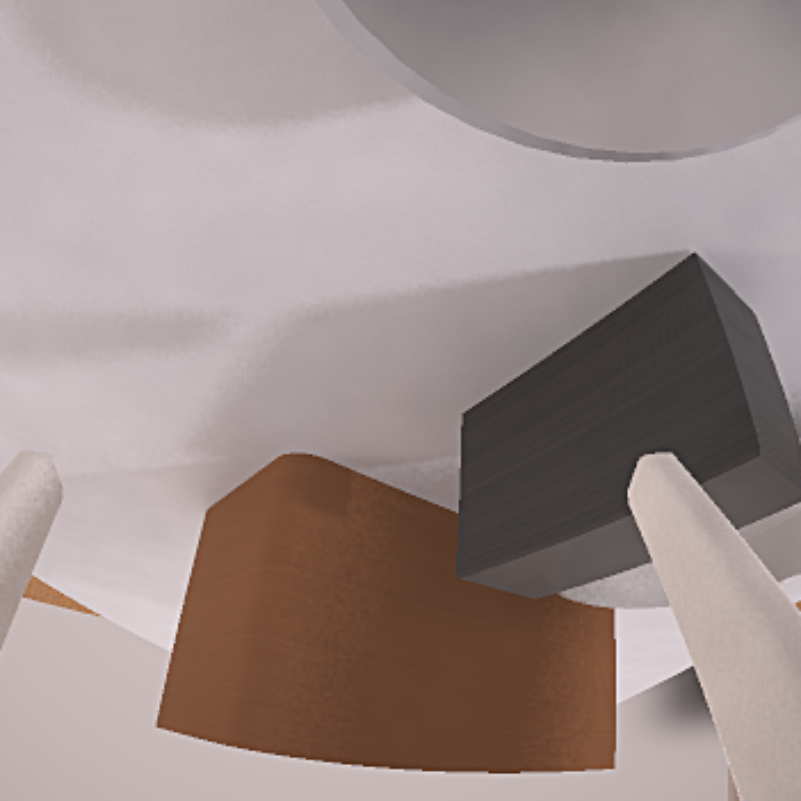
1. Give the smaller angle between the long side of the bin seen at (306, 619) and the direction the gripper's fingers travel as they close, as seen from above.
33°
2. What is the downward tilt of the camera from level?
35°
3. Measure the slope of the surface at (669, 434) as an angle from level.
90°
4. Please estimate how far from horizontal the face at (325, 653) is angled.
90°
